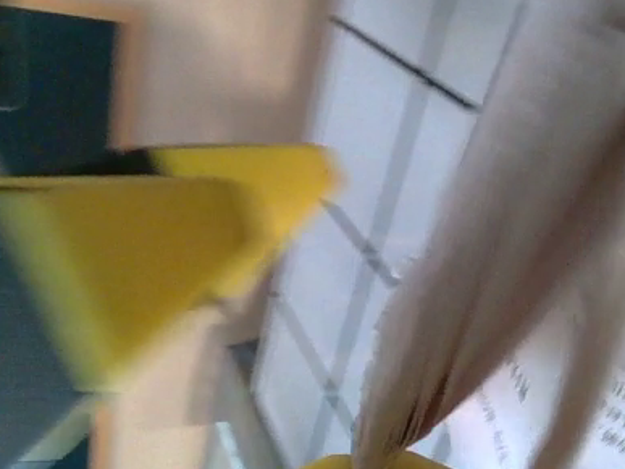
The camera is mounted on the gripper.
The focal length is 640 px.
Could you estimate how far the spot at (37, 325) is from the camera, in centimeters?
10.3 cm.
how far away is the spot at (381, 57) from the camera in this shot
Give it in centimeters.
33.4 cm.
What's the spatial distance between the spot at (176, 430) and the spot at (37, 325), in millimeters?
573 mm.
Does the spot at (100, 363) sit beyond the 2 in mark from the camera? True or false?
True.
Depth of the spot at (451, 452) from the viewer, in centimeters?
27.8 cm.
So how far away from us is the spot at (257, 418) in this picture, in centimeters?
51.4 cm.
